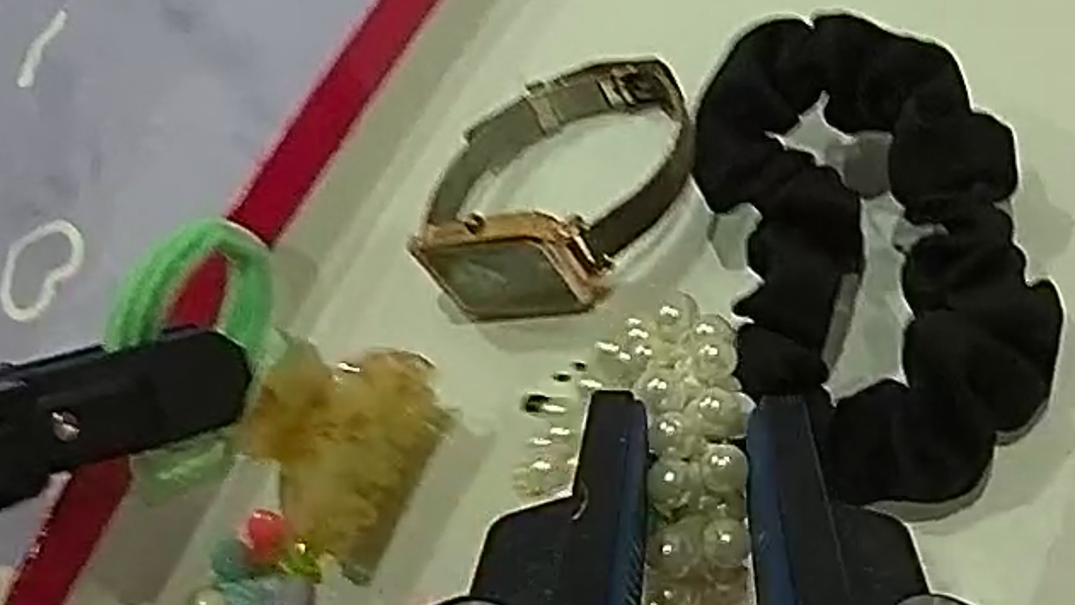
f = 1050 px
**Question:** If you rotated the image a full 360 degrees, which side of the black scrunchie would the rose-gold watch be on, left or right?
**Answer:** Left.

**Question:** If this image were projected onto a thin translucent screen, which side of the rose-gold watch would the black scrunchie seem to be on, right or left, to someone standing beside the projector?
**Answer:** Right.

